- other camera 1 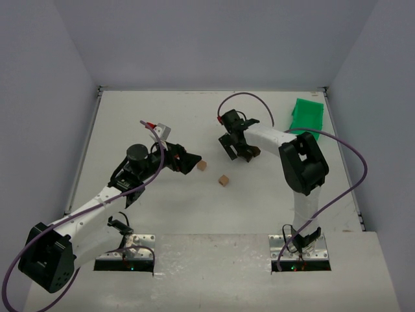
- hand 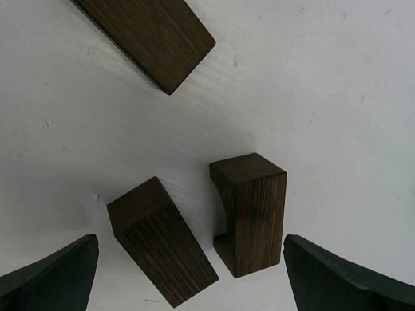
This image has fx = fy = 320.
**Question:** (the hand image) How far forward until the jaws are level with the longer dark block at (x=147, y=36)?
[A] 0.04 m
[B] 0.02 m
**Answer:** A

